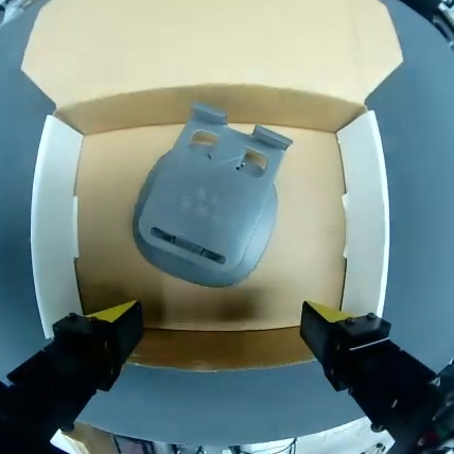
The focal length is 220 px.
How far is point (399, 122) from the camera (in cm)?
14.2
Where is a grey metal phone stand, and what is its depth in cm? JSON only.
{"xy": [207, 215], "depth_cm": 11.6}
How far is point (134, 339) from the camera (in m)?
0.10
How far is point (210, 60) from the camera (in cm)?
10.0
